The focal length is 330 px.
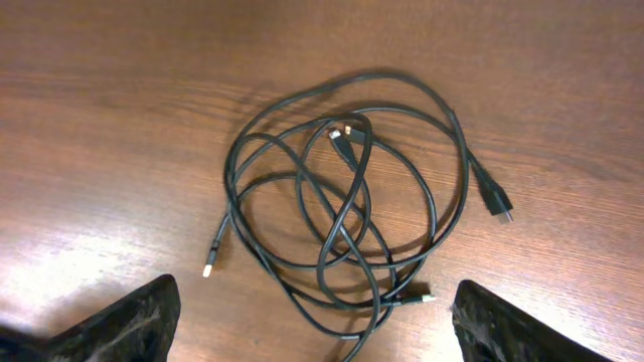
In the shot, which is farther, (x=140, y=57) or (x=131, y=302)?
(x=140, y=57)

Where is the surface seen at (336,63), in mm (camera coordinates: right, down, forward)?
(17, -118, 334)

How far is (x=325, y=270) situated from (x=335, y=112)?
0.539ft

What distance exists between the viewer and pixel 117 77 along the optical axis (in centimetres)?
38.9

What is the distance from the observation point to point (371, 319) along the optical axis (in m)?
0.315

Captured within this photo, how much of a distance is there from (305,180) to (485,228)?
7.11 inches

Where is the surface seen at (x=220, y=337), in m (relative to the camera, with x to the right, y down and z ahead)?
(-0.111, 0.178, 0.366)

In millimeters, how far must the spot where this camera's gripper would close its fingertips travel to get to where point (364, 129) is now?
247

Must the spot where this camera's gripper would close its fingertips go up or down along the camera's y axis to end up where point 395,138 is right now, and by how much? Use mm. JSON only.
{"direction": "up", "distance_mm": 75}

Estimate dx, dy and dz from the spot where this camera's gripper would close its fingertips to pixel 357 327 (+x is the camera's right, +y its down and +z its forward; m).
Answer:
(0.039, 0.117, 0.239)

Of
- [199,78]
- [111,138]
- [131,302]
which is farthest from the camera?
[111,138]

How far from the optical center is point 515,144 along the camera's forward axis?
30.0 cm

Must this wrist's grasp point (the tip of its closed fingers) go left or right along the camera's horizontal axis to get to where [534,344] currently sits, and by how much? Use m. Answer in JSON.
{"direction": "right", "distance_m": 0.041}

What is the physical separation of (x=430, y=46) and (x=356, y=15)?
0.080m

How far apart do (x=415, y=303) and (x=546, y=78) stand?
242mm

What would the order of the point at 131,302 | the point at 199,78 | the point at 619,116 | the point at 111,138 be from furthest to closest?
1. the point at 111,138
2. the point at 199,78
3. the point at 619,116
4. the point at 131,302

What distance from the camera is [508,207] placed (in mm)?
294

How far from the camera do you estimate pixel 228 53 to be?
1.175 ft

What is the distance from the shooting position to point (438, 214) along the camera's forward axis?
0.315 m

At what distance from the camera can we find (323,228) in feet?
1.112

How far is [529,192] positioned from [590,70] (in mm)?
119

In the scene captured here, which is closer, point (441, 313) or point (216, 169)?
point (441, 313)

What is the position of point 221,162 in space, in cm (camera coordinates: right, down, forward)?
(-10.8, -1.9, 36.1)

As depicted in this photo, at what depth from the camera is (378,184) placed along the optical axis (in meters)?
0.327

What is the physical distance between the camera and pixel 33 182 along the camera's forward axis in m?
0.418

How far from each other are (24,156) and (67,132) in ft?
0.246

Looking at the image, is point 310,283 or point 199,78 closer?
point 310,283
